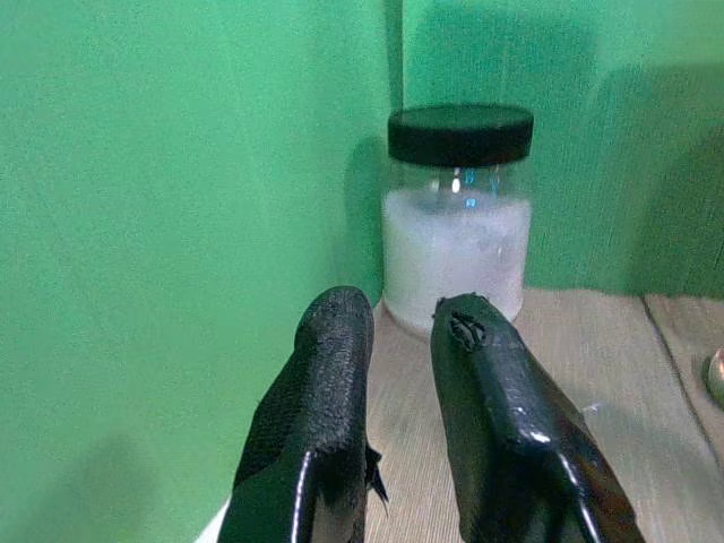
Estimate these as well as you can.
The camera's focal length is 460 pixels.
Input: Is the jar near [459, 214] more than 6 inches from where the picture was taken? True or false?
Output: true
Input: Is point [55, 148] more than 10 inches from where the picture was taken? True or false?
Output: false
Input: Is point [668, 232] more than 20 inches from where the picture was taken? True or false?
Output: false
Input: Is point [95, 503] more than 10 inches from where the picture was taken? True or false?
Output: false
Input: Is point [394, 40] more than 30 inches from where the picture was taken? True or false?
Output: false
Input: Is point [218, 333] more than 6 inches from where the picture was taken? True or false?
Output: true
